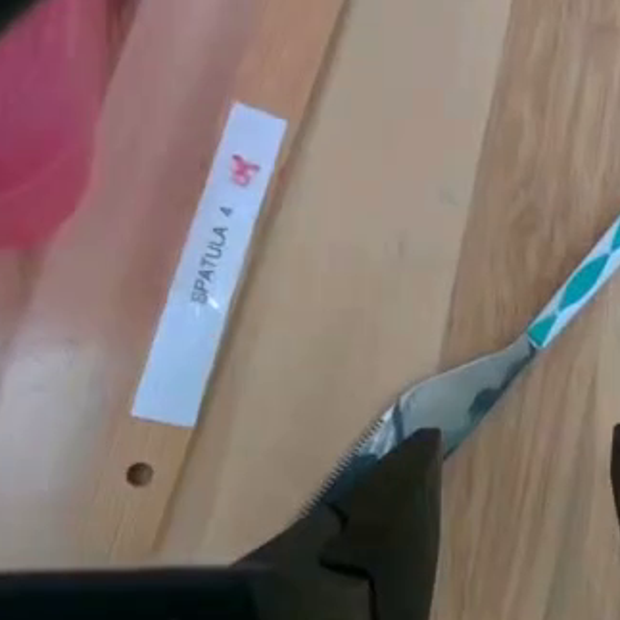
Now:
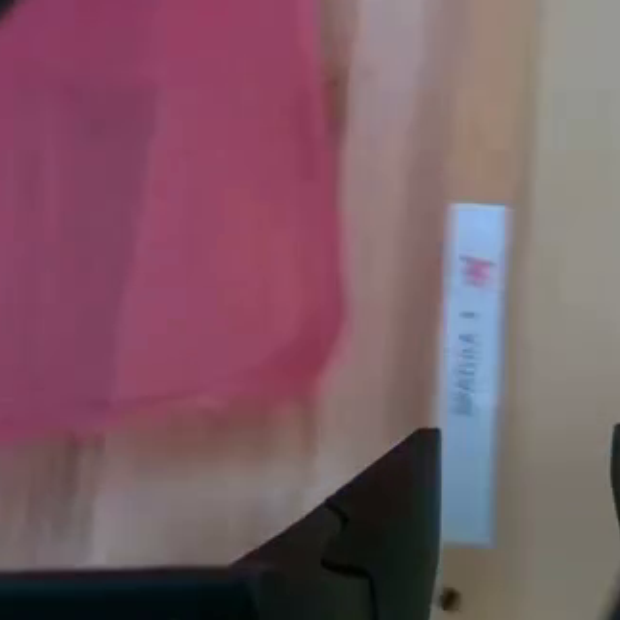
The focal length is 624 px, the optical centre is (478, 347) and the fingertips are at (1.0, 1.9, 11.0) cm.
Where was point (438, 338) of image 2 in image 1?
[189, 225]
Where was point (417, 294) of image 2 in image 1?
[180, 183]
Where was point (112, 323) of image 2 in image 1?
out of view
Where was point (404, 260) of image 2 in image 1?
[170, 141]
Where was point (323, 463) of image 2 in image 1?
[33, 320]
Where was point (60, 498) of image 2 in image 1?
out of view
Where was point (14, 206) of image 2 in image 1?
out of view
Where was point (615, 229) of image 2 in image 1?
[387, 173]
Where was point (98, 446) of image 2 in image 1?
out of view
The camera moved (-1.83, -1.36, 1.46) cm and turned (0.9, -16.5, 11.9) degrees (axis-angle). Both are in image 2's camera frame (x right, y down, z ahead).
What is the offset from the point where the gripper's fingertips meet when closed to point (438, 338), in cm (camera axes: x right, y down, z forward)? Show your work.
In image 1: (189, 225)
Lens distortion: small
Corrected for the turn = (189, 225) rotated by (-0.9, 16.5, -11.9) degrees = (370, 284)
Disparity in x = 370 - 438 = -68 px
Pixels from centre = 370 - 478 = -108 px
Depth = (focal length × move right - pixels from centre × move ahead) / disparity = (624 × (-1.83) - (-108) × 1.46) / (-68) = (-1141.92 - (-157.68)) / (-68) = -984.24 / (-68) = 14.5 cm
Right of the camera = (x - centre x) × depth / focal length = (438 - 478) × 14.5 / 624 = -0.9 cm
Down from the camera = (y - centre y) × depth / focal length = (338 - 347) × 14.5 / 624 = -0.2 cm
Offset = (right, down, depth) - fingertips = (-0.9, -0.2, 14.5) - (1.0, 1.9, 11.0) = (-1.9, -2.1, 3.5) cm
Is that point where the fingertips would close? no
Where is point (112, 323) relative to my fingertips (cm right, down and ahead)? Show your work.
In image 1: out of view, so can't triangulate
Depth by eye ≈ 13.5 cm
Right of the camera = (x - centre x) × depth / focal length = (112 - 478) × 13.5 / 624 = -7.9 cm
Down from the camera = (y - centre y) × depth / focal length = (323 - 347) × 13.5 / 624 = -0.5 cm
Offset = (right, down, depth) - fingertips = (-7.9, -0.5, 13.5) - (1.0, 1.9, 11.0) = (-8.9, -2.4, 2.5) cm
Is that point where the fingertips would close? no
